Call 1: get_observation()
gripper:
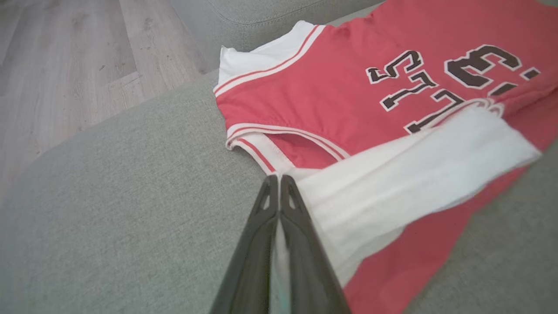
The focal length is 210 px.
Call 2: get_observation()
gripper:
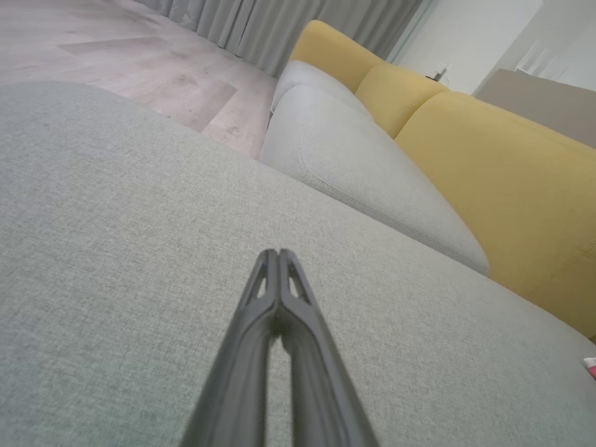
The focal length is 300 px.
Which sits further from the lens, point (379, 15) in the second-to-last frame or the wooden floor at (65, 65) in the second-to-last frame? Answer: wooden floor at (65, 65) in the second-to-last frame
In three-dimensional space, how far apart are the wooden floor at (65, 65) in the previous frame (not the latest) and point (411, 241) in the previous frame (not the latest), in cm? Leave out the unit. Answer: 148.4
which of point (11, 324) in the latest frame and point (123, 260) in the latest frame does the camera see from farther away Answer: point (123, 260) in the latest frame
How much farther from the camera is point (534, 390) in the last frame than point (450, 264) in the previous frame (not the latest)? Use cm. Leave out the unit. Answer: 15.8
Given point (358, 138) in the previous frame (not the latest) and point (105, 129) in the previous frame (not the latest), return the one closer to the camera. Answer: point (358, 138) in the previous frame (not the latest)
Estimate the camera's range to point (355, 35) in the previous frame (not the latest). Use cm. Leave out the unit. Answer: 24.1
